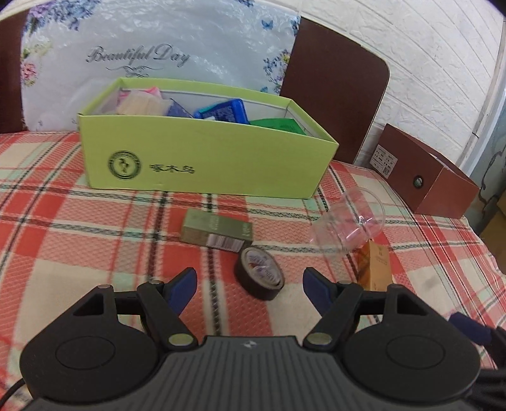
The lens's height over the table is 0.165 metres.
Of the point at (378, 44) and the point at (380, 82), the point at (380, 82) is lower.
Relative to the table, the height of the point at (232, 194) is 0.000 metres.
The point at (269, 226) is 0.000 metres above the table.
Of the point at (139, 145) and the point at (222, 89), the point at (139, 145) is lower.
